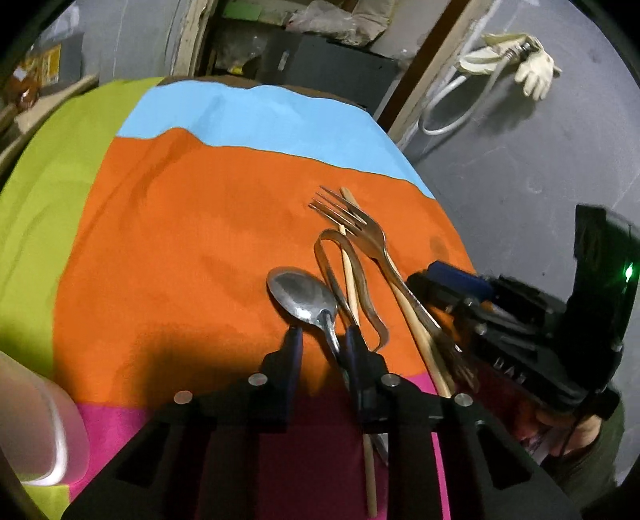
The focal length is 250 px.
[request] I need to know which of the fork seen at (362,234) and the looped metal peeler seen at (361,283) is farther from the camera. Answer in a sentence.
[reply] The more distant is the fork.
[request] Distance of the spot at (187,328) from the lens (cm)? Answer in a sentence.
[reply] I'd say 10.0 centimeters.
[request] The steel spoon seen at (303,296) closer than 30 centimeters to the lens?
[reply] yes
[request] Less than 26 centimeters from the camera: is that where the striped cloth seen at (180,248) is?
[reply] yes
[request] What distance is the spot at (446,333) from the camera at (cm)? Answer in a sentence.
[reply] Its depth is about 15.7 centimeters.
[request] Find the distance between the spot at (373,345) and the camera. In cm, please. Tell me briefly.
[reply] About 13.4 centimeters from the camera.
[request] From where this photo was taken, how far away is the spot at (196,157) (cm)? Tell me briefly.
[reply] Around 15.6 centimeters.
